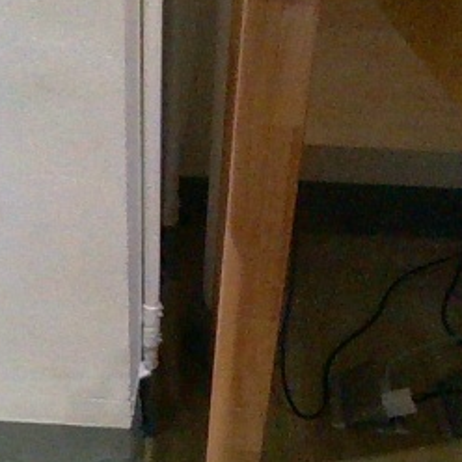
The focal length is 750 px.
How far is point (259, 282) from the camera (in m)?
0.45
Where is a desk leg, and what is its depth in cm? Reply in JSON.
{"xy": [280, 15], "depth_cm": 36.0}
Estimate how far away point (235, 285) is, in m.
0.46
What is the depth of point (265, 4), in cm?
35.8
